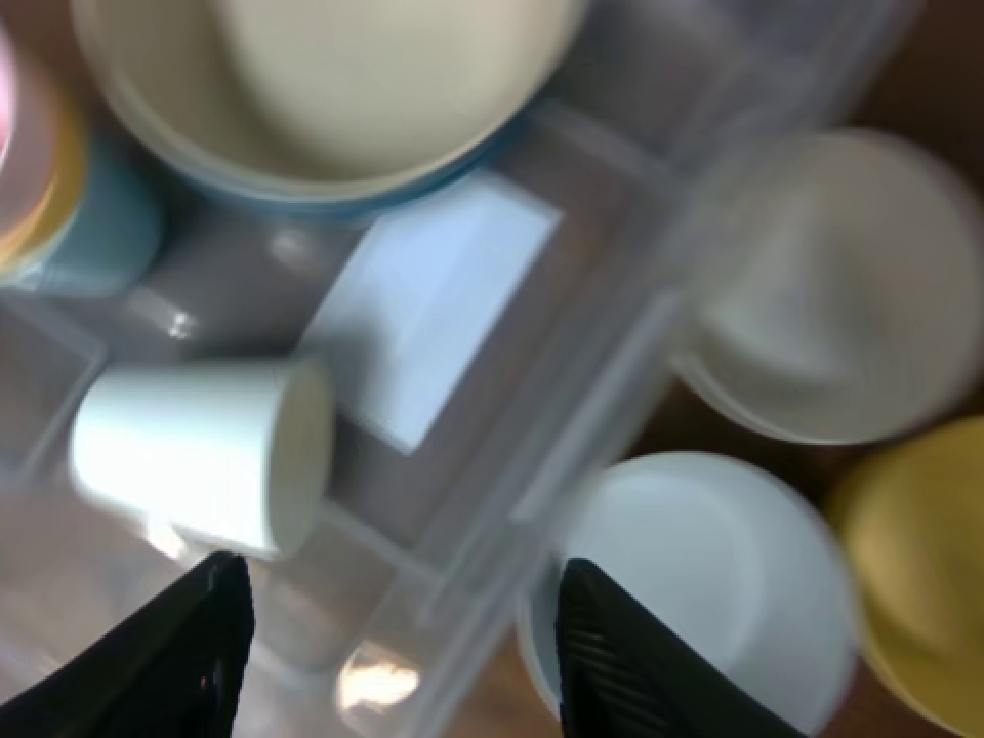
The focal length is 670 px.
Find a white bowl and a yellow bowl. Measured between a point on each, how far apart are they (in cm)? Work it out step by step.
White bowl: pixel (841, 341), depth ≈ 29.1 cm
Yellow bowl: pixel (946, 509), depth ≈ 28.3 cm
Offset in the image plane ≈ 8.3 cm
Depth offset = 29.1 − 28.3 = 0.8 cm
Distance = √(offset in the image plane² + depth offset²) = √(8.3² + 0.8²) = 8.3 cm
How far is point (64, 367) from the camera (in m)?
0.32
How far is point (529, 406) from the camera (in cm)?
29.8
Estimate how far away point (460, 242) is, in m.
0.30
